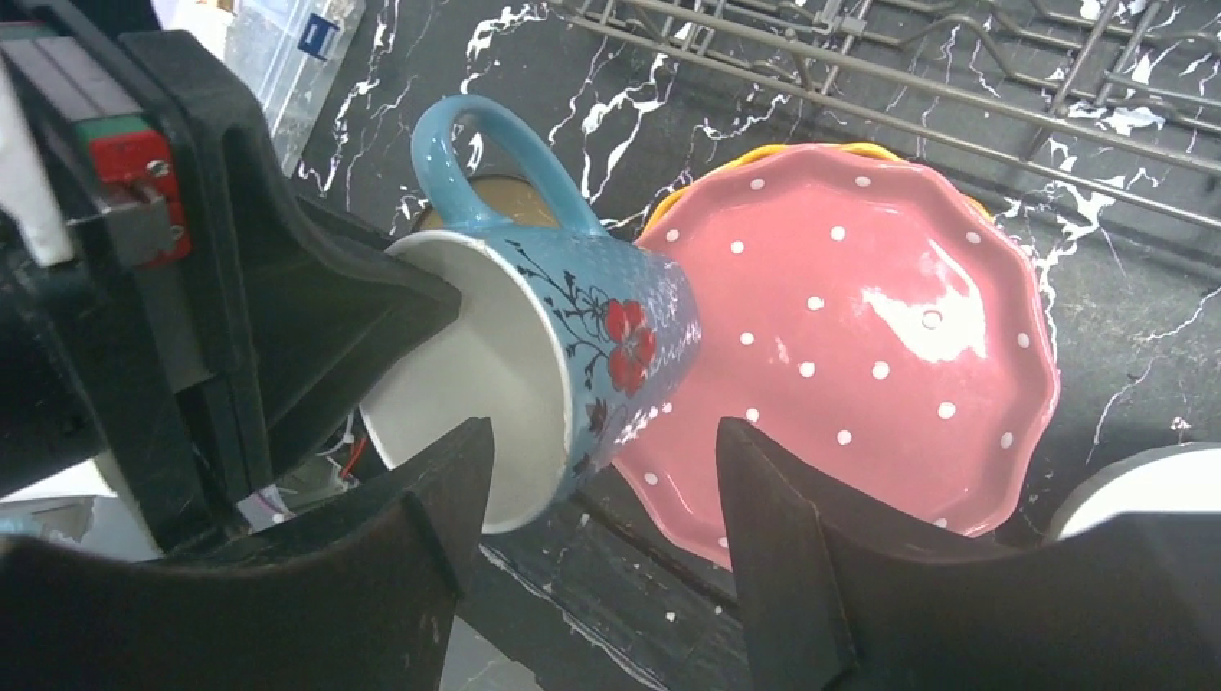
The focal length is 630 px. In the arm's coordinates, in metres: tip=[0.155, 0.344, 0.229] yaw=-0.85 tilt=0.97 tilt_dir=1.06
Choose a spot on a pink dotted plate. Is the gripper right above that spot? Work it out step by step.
Pink dotted plate: pixel (876, 351)
Spot straight below the gripper: (608, 430)
Gap right in the picture: about 0.055 m
Gap up in the picture: about 0.021 m
Picture right, in the arm's axes = (cos(yaw), sin(yaw)) = (cos(-0.85), sin(-0.85)) = (0.660, -0.751)
Picture up, in the arm's axes = (-sin(yaw), cos(yaw)) = (0.751, 0.660)
Move = gap right * picture right + gap up * picture up = 0.055 * (0.660, -0.751) + 0.021 * (0.751, 0.660) = (0.052, -0.027) m
New position = tip + move = (0.155, 0.344) + (0.052, -0.027) = (0.207, 0.317) m
Length of the move = sqrt(0.052^2 + (-0.027)^2) = 0.059 m
Lined up (within 0.02 m)? 0.059 >= 0.02, so no
